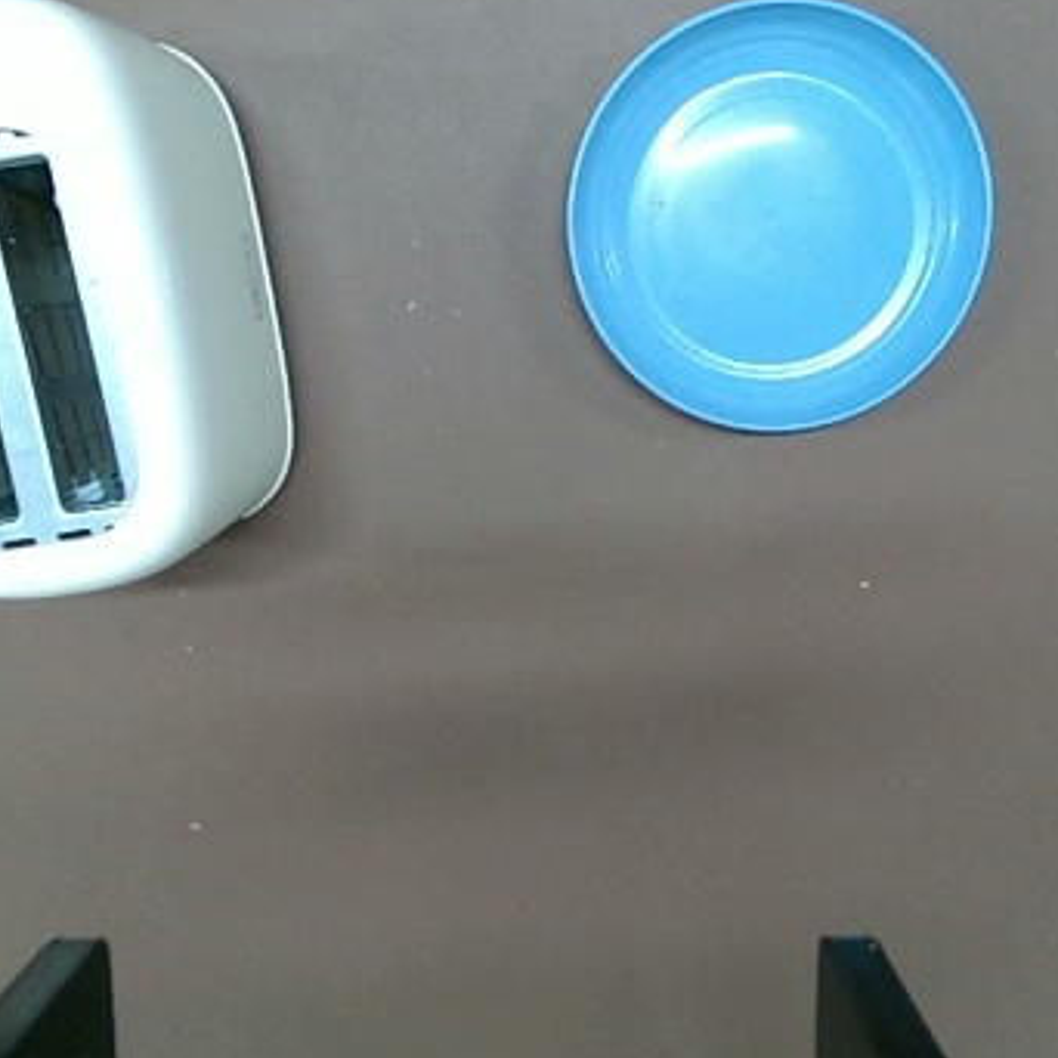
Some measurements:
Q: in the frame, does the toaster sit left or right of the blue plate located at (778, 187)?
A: left
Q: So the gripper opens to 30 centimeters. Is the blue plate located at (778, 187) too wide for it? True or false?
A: false
